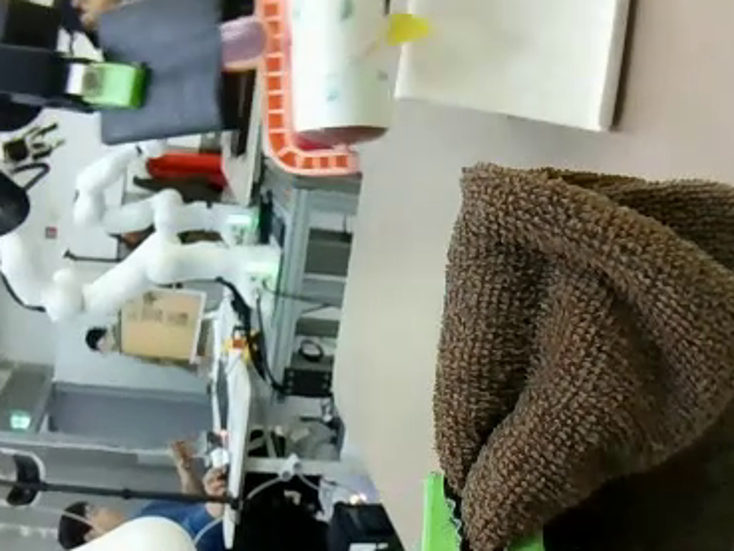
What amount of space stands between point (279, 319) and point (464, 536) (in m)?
1.976

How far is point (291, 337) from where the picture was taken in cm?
209.9

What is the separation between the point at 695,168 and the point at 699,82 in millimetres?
37

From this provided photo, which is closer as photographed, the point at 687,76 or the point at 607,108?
the point at 687,76

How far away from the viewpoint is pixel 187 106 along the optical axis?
351 mm

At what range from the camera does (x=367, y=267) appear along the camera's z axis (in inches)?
29.33

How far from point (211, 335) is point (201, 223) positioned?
0.592 meters

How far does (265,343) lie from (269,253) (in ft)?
0.883

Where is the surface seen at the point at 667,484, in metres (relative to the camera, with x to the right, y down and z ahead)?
(0.060, 0.041, 0.131)

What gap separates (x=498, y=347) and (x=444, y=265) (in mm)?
427

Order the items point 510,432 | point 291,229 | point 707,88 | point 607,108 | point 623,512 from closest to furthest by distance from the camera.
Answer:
point 510,432 < point 623,512 < point 707,88 < point 607,108 < point 291,229

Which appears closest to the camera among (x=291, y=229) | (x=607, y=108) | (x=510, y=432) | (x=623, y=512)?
(x=510, y=432)

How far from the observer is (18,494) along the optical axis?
1.978 meters

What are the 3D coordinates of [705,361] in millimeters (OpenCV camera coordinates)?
(54, 13, 107)

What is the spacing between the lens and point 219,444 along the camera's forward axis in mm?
2413

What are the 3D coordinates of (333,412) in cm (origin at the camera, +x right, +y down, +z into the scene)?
(-10.5, 43.3, 226.2)

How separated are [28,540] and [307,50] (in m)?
4.354

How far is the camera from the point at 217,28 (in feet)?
1.103

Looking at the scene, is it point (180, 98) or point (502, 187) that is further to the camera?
point (180, 98)

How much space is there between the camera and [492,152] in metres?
0.478

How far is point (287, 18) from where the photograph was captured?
1.030ft

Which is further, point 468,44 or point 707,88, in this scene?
point 468,44

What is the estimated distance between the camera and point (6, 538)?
376.5 centimetres
